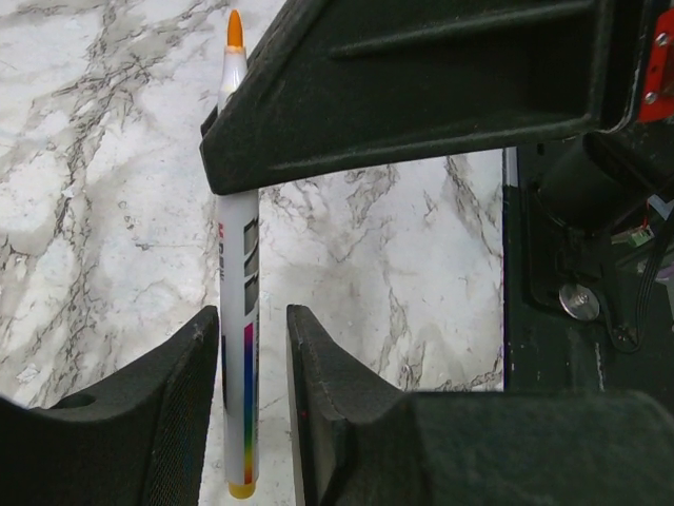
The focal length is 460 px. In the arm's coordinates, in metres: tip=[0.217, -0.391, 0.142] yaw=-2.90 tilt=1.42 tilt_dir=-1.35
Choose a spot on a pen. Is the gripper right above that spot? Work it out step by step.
Pen: pixel (238, 206)
Where the gripper would land: (252, 315)
Gap right in the picture ≈ -0.008 m
Gap up in the picture ≈ 0.003 m
Picture right, in the arm's axes = (cos(yaw), sin(yaw)) = (cos(-2.90), sin(-2.90)) = (-0.971, -0.239)
Picture up, in the arm's axes = (-sin(yaw), cos(yaw)) = (0.239, -0.971)
Move = gap right × picture right + gap up × picture up = -0.008 × (-0.971, -0.239) + 0.003 × (0.239, -0.971) = (0.008, -0.001) m
Target = tip + move = (0.217, -0.391) + (0.008, -0.001) = (0.225, -0.392) m
Length of the move = √(0.008² + (-0.001)²) = 0.008 m
Lined up (within 0.02 m)? 0.008 < 0.02, so yes
